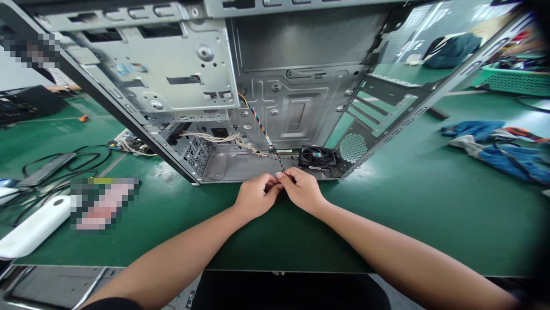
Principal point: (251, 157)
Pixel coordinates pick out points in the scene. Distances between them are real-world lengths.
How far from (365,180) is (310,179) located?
214 mm

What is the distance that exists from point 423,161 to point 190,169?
64.4 cm

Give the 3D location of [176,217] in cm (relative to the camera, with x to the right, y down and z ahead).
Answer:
(-17.7, 18.6, 31.7)

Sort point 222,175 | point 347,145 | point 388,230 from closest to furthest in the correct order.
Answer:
point 388,230 → point 347,145 → point 222,175

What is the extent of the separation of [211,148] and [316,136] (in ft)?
1.091

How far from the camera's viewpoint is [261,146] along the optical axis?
1.455 feet

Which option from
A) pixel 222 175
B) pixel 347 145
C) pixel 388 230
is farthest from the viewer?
pixel 222 175

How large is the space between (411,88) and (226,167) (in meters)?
0.411

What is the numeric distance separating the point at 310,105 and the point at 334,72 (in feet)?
0.272

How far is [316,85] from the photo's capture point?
0.275 meters

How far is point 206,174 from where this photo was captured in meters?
0.394

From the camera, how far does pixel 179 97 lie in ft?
0.524

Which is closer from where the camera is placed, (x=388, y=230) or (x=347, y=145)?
(x=388, y=230)

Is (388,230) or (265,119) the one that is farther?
(265,119)

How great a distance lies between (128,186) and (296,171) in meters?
0.469

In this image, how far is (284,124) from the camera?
0.367 m

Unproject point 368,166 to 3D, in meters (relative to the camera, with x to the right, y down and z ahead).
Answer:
(0.339, 0.032, 0.393)

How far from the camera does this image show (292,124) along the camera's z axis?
0.366 metres

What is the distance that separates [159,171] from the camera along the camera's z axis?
1.422 ft

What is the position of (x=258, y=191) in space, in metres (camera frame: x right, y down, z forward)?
(0.013, 0.087, 0.264)

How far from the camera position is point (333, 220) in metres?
0.236

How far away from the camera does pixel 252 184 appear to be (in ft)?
0.885

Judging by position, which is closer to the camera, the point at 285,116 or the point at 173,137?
the point at 173,137
